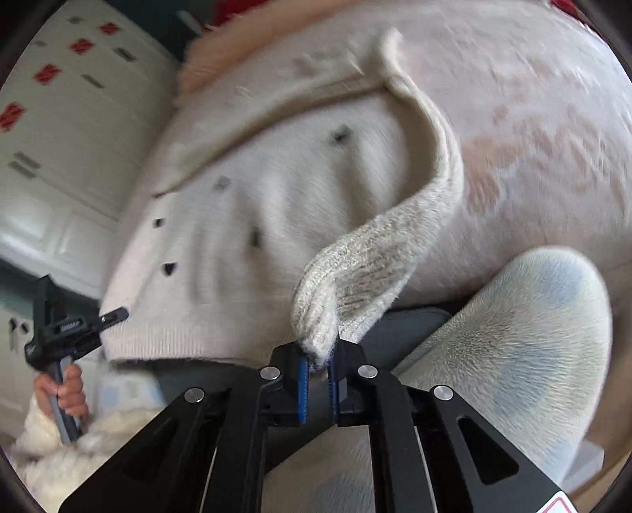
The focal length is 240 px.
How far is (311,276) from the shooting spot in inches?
4.22

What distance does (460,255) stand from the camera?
0.514ft

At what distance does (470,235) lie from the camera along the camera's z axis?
0.153 meters

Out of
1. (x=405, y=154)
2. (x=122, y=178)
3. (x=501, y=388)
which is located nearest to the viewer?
(x=501, y=388)

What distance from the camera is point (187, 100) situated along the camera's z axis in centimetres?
84.5

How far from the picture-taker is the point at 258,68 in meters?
0.529

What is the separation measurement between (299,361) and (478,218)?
15.2 cm

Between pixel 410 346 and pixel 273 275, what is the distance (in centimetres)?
12.4

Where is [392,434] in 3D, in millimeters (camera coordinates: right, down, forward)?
(19, 43, 49)

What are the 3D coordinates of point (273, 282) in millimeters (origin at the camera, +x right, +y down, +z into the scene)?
(-35, 16, 198)

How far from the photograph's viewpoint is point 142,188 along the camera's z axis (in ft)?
1.875

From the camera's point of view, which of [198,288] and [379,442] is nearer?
[379,442]

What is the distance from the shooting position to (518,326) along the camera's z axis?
10.4 cm

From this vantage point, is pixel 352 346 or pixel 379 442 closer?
pixel 379 442

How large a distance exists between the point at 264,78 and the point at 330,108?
1.180 feet

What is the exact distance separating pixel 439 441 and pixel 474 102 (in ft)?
0.904

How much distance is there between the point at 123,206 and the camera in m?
1.033

